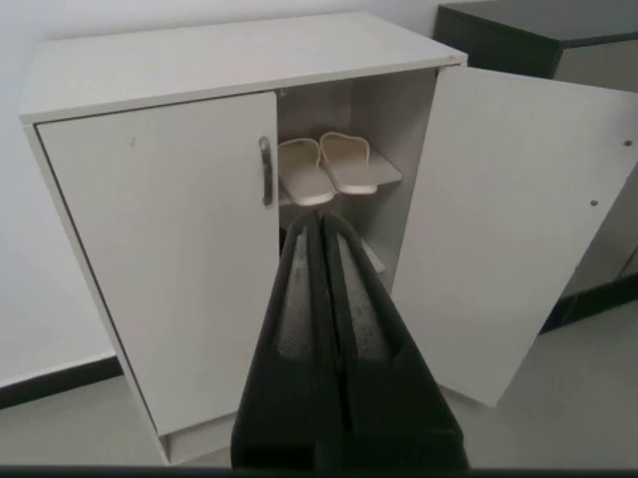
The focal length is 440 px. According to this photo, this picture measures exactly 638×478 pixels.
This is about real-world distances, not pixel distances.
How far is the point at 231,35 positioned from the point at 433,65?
0.843 ft

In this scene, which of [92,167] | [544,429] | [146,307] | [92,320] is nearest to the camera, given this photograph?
[92,167]

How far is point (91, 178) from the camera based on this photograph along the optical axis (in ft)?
1.347

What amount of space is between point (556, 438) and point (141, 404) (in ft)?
2.955

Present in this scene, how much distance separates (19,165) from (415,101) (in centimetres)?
58.9

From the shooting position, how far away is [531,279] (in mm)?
637

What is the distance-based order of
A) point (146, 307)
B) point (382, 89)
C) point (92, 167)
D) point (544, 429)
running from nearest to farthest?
point (92, 167), point (146, 307), point (382, 89), point (544, 429)

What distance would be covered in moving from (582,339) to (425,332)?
660 mm

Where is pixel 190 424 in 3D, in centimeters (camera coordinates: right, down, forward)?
(-22.3, 32.2, 73.5)

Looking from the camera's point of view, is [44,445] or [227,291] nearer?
[227,291]

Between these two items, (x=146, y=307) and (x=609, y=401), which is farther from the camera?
(x=609, y=401)

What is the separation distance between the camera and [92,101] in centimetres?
37.5

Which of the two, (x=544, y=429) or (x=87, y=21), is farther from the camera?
(x=544, y=429)

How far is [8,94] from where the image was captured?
22.48 inches

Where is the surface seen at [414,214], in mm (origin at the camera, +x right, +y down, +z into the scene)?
(138, -36, 660)

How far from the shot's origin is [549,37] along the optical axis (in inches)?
23.34

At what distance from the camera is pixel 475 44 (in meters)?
0.713

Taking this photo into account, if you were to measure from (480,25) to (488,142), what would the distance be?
0.251 m

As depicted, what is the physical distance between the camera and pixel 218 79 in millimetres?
426

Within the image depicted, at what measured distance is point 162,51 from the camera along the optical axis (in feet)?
1.635

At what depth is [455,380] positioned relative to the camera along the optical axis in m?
0.821

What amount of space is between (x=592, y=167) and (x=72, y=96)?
55.7 cm

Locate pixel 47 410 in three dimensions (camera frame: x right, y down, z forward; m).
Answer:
(-0.584, 0.370, 0.883)
